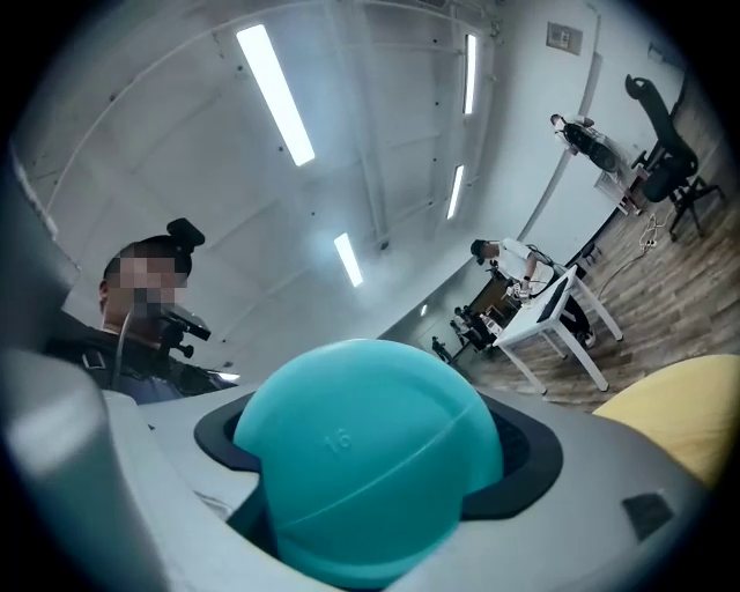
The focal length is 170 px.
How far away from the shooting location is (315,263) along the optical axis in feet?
11.814

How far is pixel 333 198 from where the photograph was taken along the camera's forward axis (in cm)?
277.2

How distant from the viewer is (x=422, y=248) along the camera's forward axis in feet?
16.447

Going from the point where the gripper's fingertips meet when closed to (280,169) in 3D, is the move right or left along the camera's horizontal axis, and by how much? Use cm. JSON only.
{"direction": "left", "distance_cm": 122.4}

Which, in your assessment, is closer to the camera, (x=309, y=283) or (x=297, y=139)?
(x=297, y=139)

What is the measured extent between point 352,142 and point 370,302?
3.490 meters

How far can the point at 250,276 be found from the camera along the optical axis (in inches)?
116.09

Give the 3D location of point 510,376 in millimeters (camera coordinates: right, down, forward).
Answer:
(2352, 1328, 2251)

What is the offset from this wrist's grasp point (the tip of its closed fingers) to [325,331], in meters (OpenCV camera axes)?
(-1.071, 0.864, 4.278)

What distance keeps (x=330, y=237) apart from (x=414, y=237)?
245.7 centimetres

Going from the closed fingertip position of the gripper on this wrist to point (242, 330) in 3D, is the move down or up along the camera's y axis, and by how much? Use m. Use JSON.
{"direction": "down", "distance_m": 0.755}

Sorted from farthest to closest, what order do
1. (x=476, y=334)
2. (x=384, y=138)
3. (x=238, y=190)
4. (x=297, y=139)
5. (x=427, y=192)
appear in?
(x=476, y=334)
(x=427, y=192)
(x=384, y=138)
(x=238, y=190)
(x=297, y=139)

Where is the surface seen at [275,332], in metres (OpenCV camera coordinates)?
(-2.410, 0.968, 4.250)

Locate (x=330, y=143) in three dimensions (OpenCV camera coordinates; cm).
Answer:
(-54.0, -220.5, 204.0)

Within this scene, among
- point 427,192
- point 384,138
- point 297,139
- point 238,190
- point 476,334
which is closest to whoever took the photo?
point 297,139

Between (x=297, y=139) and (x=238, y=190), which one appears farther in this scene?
(x=238, y=190)

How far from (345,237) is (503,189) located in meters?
4.353

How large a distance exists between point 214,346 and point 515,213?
8.180 meters

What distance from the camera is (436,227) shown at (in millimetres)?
4844

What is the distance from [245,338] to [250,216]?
2988 millimetres

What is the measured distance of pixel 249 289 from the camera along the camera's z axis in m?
3.098

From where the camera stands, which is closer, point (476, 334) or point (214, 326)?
point (214, 326)

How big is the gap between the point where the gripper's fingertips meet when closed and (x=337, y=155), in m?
3.084

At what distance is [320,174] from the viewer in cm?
234.3

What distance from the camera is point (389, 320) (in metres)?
4.351

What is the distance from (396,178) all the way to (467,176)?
2270 millimetres

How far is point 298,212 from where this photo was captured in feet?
8.694
